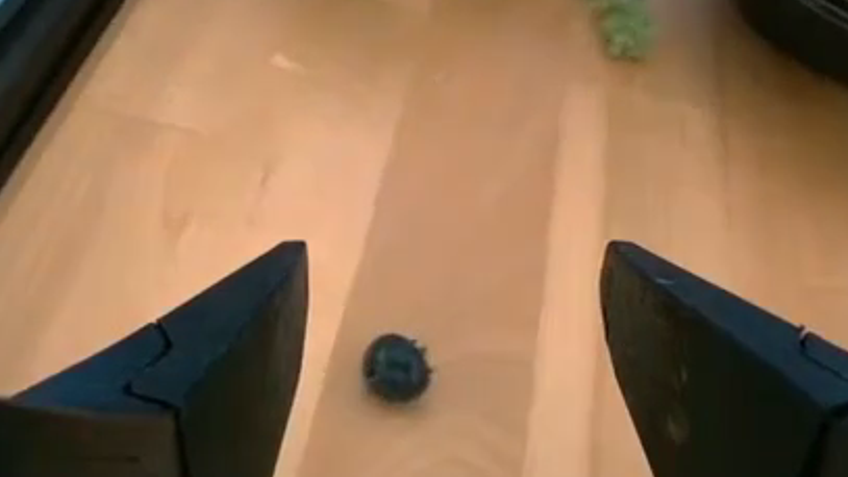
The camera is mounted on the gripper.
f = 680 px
From the hand's current position, the small dark berry is to the left.
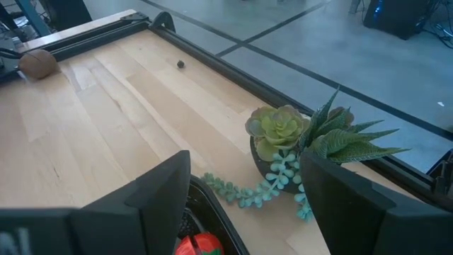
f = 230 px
From the hand's current position, the potted succulent near (304, 142) is to the right.
